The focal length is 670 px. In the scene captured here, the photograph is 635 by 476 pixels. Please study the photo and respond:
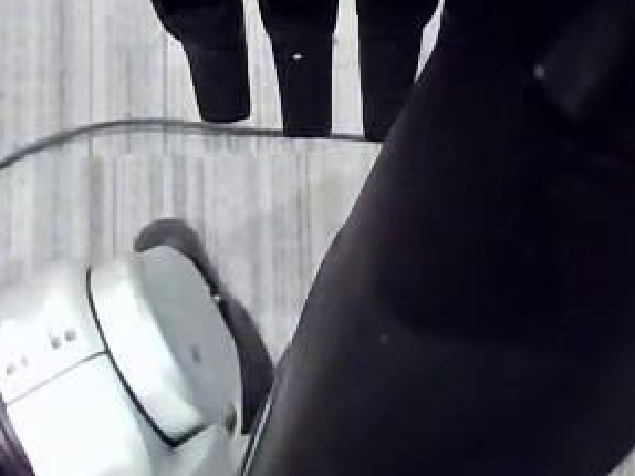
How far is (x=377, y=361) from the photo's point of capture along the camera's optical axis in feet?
0.255

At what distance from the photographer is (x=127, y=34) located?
593 millimetres

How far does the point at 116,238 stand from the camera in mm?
593

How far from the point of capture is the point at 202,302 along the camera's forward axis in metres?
0.335

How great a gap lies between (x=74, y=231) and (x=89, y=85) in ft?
0.419

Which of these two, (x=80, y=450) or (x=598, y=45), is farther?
(x=80, y=450)

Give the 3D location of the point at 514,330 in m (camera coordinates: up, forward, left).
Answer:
(-0.009, 0.063, -0.019)

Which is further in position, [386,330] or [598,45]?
[386,330]

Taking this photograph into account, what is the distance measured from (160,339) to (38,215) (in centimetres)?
36.2

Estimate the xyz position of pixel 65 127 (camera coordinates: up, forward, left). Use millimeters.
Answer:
(97, 588, 217)

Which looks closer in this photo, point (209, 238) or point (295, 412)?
point (295, 412)

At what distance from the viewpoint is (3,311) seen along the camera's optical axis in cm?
26.9

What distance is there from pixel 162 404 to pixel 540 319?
0.743 feet

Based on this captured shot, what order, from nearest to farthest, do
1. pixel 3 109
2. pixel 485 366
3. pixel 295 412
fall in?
pixel 485 366 < pixel 295 412 < pixel 3 109

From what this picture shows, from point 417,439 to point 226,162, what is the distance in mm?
541

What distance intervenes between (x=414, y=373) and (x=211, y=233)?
1.769 feet

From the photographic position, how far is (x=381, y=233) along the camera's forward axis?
0.074m

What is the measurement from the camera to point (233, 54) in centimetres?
14.4

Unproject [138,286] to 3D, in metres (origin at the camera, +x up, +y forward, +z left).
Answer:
(-0.019, 0.277, 0.071)

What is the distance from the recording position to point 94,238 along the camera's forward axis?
591mm

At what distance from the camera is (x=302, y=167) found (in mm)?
614

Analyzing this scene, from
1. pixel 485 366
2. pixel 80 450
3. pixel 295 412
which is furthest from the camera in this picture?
pixel 80 450

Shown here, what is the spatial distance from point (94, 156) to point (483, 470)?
56.3 cm
